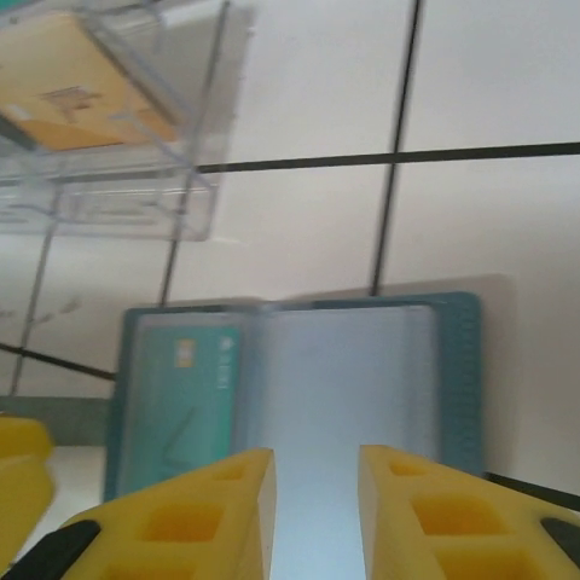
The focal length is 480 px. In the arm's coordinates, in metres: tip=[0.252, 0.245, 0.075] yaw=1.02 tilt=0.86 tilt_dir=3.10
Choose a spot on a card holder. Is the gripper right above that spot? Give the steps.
Card holder: at (458, 376)
Going straight down, the gripper lands at: (419, 450)
Offset right in the picture ≈ 0.016 m
Offset up in the picture ≈ 0.022 m
Picture right, in the arm's axes = (cos(yaw), sin(yaw)) = (cos(1.02), sin(1.02)) = (0.523, 0.852)
Picture up, in the arm's axes = (-sin(yaw), cos(yaw)) = (-0.852, 0.523)
Move = offset right · picture right + offset up · picture up = 0.016 · (0.523, 0.852) + 0.022 · (-0.852, 0.523) = (-0.010, 0.025) m
New position = tip + move = (0.252, 0.245) + (-0.010, 0.025) = (0.242, 0.270) m
Distance to move = √((-0.010)² + 0.025²) = 0.027 m
Lined up (within 0.02 m)? 0.027 ≥ 0.02, so no
